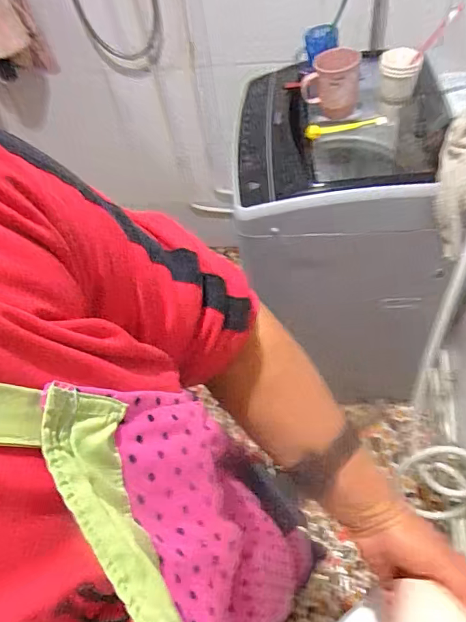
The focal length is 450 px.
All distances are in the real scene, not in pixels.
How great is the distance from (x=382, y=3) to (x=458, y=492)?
125.3 centimetres

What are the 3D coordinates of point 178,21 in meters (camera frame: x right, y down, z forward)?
(-0.139, -0.759, 1.226)

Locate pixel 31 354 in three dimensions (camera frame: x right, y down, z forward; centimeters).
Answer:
(-8.2, 1.8, 18.7)

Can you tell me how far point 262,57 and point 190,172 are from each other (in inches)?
17.09

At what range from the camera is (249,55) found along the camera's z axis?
1.312 metres

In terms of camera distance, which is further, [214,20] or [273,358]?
[214,20]

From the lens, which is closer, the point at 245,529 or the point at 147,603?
the point at 147,603

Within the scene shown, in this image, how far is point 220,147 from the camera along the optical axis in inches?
59.20

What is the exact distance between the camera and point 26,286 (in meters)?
0.197

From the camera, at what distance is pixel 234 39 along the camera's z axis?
1.278 m

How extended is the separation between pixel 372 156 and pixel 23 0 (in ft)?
3.036

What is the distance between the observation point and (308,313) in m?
1.058

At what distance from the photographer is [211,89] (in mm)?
1377

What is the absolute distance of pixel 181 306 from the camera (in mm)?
309

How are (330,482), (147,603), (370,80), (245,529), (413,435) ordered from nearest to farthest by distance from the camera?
1. (147,603)
2. (245,529)
3. (330,482)
4. (370,80)
5. (413,435)

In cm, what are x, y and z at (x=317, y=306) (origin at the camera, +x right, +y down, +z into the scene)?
(20.2, -0.7, 104.0)

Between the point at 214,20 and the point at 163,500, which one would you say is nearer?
the point at 163,500

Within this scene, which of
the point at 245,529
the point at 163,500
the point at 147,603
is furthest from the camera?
the point at 245,529

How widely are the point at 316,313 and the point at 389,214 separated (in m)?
0.316

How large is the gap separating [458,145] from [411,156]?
3.17 inches

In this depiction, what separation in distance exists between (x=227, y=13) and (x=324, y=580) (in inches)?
61.70

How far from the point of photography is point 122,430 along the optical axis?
0.216 metres

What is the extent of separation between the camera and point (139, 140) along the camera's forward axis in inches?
59.22
